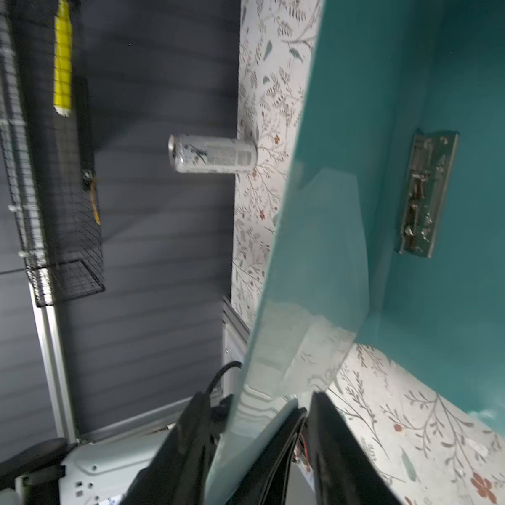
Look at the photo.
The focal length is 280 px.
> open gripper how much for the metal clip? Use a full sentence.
Measured across, the metal clip comes to 34 millimetres.
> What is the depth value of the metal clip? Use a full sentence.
The distance from the camera to the metal clip comes out to 247 millimetres.
